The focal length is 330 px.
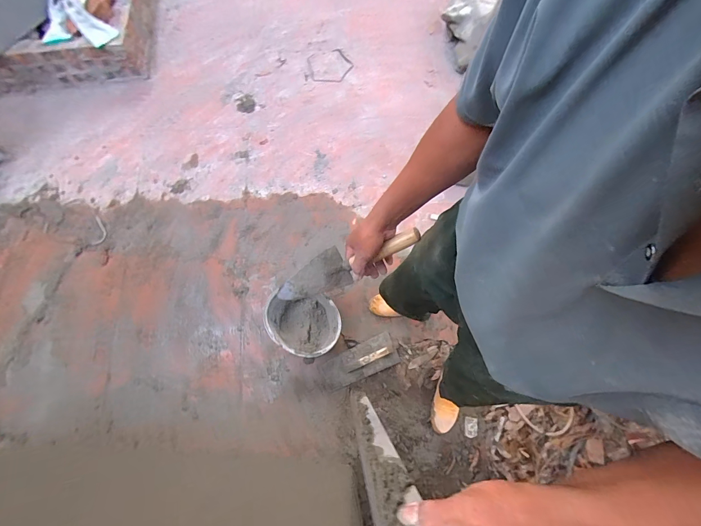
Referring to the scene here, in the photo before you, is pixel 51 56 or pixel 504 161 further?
pixel 51 56

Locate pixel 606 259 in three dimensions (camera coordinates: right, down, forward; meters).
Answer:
(0.173, -0.002, 0.221)

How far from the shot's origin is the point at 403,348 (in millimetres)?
1318

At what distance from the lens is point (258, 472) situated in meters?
1.155

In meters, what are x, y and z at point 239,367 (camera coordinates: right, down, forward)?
(-0.430, 0.404, 1.267)

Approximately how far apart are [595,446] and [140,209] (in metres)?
2.136

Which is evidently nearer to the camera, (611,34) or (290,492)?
(611,34)

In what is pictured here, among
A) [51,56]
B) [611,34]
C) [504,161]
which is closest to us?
[611,34]

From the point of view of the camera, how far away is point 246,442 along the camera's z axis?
118.2 centimetres

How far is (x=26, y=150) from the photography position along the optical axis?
1.692 metres

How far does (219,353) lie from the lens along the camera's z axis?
128.9cm

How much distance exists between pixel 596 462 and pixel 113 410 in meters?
1.770

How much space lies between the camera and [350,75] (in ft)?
5.892

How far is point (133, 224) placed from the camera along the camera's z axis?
1.509 m

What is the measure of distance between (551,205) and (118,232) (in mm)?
1749

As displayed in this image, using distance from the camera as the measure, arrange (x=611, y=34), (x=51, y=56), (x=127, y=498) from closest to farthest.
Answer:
1. (x=611, y=34)
2. (x=127, y=498)
3. (x=51, y=56)

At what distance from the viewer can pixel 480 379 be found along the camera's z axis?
693 mm

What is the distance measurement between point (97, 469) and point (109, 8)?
2.165 metres

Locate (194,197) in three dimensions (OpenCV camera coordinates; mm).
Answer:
(-736, -308, 1549)

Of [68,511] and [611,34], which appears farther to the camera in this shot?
[68,511]

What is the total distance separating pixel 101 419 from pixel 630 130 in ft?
5.289

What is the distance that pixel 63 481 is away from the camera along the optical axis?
1132 millimetres

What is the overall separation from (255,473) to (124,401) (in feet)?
1.853
